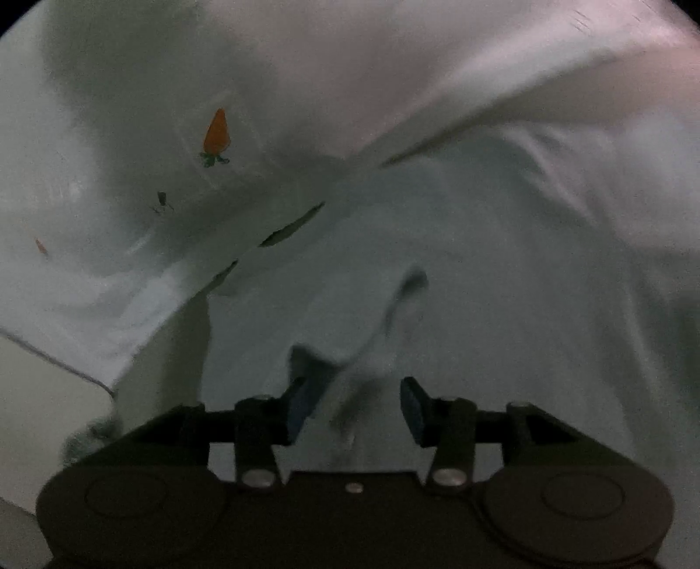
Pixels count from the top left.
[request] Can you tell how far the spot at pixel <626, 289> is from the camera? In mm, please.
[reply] Roughly 121 millimeters.
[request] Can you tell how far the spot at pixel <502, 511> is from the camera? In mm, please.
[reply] Roughly 44 millimeters.
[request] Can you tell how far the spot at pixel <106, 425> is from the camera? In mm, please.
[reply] Roughly 536 millimeters.
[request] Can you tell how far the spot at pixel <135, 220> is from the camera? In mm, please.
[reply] Roughly 400 millimeters.
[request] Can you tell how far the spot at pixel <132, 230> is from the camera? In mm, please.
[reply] Roughly 407 millimeters.
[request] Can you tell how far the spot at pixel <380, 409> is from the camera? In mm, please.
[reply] Roughly 193 millimeters.
